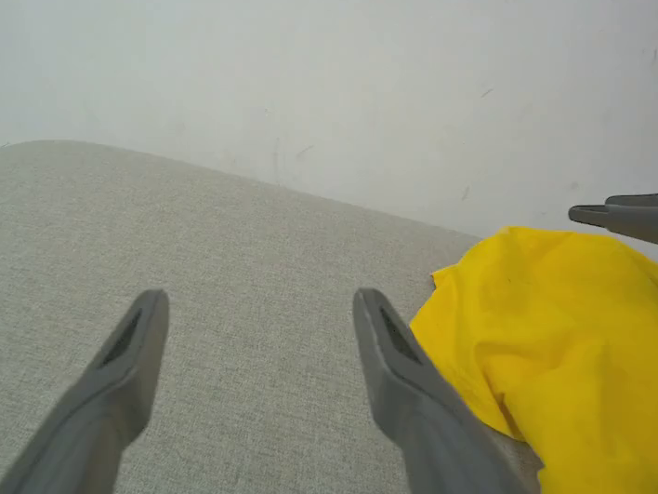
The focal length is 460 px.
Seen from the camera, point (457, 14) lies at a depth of 524 mm.
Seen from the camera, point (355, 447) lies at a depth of 225 mm.
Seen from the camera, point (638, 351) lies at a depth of 247 mm.
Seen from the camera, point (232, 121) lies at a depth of 608 mm.
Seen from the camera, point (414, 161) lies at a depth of 618 mm.
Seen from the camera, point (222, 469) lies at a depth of 203 mm.
